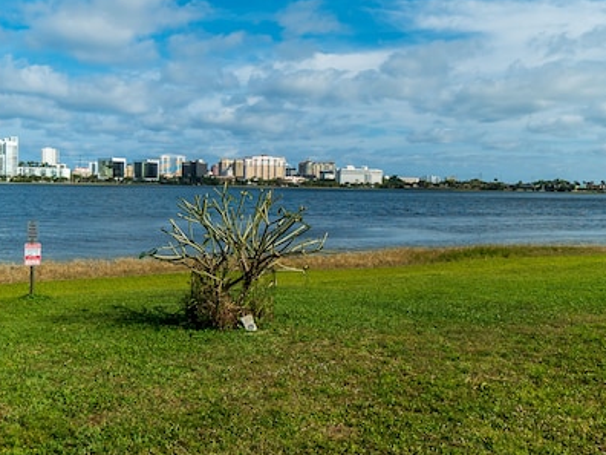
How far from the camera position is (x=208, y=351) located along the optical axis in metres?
10.6

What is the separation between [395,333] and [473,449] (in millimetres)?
5602

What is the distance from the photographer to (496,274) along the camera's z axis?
22632 mm

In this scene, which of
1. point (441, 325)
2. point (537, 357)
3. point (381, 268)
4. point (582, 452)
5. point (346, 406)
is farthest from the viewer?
point (381, 268)

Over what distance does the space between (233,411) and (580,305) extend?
10.2 m

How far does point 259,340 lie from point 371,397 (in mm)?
3741

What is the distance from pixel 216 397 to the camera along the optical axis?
8.08m

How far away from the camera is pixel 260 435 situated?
6.77m

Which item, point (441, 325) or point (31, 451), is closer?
point (31, 451)

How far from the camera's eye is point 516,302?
15.3 metres

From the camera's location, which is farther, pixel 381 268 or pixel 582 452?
pixel 381 268

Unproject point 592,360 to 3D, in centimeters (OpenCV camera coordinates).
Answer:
(440, 202, 966)

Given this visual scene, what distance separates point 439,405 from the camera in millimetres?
7704

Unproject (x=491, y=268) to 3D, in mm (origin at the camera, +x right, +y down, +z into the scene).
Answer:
(7828, 1707, 26174)

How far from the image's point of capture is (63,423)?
7.17 m

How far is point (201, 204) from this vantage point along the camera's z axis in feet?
43.3

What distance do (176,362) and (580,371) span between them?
6.00 metres

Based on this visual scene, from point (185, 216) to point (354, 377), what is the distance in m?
5.82

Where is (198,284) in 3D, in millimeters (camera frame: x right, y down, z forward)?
(-2157, 1163, 12970)

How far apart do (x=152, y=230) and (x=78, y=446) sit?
51559 mm

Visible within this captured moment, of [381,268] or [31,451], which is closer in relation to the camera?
[31,451]

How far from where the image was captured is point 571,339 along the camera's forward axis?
11107 millimetres

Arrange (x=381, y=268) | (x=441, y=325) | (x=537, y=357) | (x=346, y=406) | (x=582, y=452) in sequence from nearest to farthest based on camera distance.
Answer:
(x=582, y=452)
(x=346, y=406)
(x=537, y=357)
(x=441, y=325)
(x=381, y=268)
